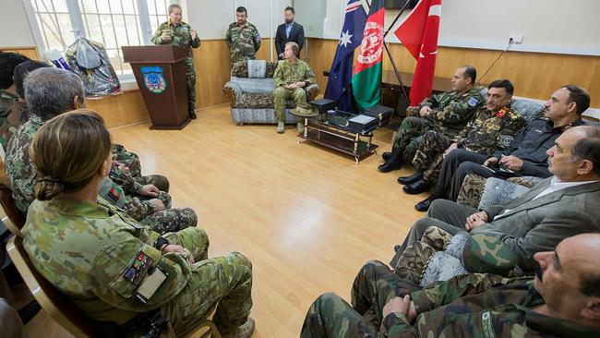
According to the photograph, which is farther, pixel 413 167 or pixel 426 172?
pixel 413 167

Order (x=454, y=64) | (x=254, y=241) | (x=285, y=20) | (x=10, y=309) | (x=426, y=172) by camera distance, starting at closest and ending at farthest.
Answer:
(x=10, y=309)
(x=254, y=241)
(x=426, y=172)
(x=454, y=64)
(x=285, y=20)

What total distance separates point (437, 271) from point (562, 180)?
0.75 meters

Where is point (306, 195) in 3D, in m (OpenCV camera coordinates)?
(0.06, 0.24, 2.81)

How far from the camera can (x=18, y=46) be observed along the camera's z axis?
332cm

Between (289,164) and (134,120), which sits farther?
(134,120)

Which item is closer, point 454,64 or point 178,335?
point 178,335

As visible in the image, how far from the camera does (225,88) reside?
4309 mm

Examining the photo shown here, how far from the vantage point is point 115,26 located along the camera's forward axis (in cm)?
407

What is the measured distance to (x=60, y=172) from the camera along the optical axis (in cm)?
86

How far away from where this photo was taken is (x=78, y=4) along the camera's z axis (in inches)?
146

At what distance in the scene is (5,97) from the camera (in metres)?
1.77

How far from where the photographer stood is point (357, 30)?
3984mm

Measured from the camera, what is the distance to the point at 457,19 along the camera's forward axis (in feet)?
13.0

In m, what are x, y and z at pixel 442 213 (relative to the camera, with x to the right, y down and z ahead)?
(0.86, 0.27, 1.89)

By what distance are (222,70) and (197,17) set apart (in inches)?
35.1

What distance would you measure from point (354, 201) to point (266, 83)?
8.90 ft

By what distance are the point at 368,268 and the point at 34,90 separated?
1660mm

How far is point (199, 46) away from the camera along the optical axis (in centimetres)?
484

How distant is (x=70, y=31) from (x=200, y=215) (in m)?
3.08

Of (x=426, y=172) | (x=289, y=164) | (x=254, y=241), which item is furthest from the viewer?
(x=289, y=164)

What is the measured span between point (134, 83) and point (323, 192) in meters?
3.16

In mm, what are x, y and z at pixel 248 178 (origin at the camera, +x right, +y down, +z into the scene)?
(-503, 95, 3064)
